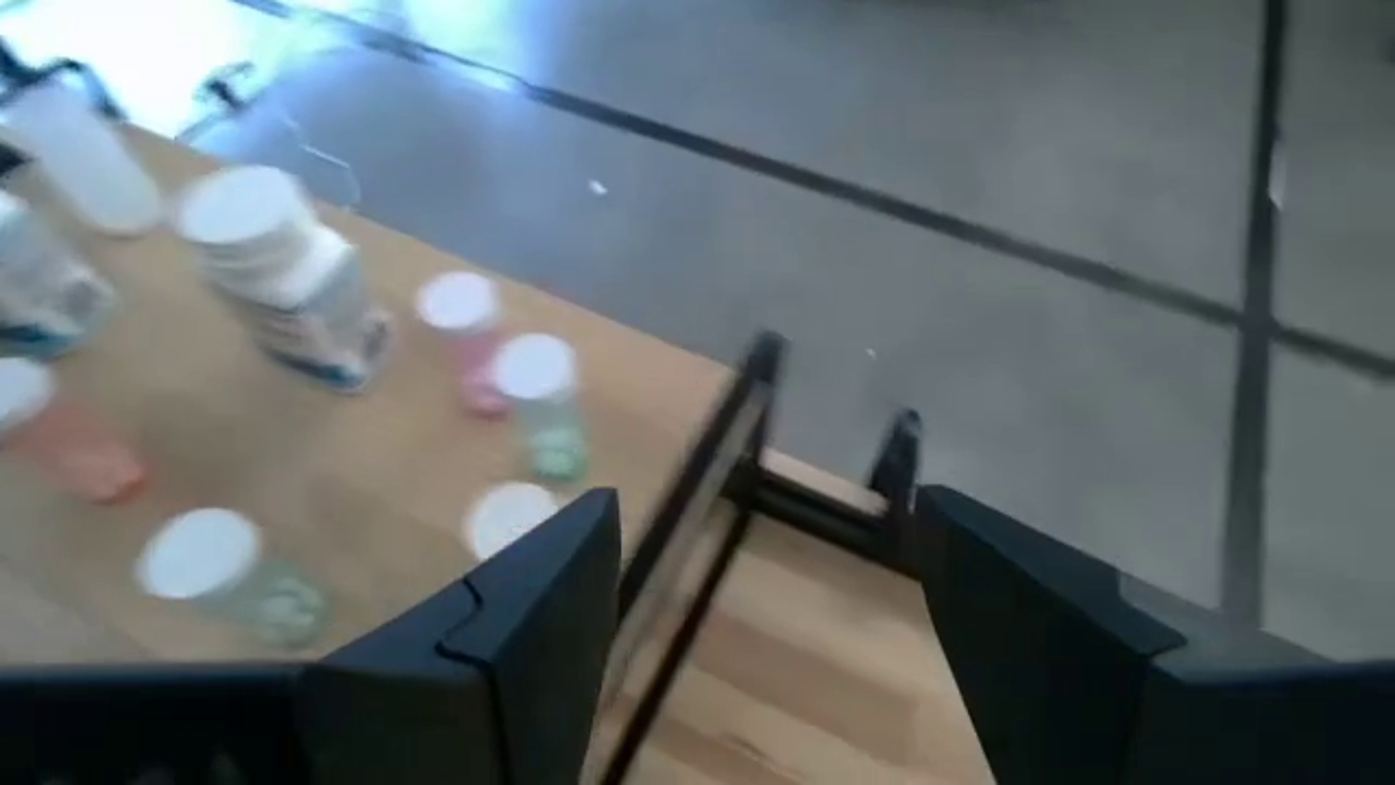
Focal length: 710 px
Hey, quick one: is the white cap at column 201, row 554 or the bottle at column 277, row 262 the smaller object in real life?
=> white cap
Which lateral direction should the orange vial at column 55, row 435 be displaced in so that it is horizontally centred in the frame, the camera remaining stationary?
=> right
If the orange vial at column 55, row 435 stays put, which way does the pink white-capped vial at column 458, row 297 go to reach it, right or left?
=> left
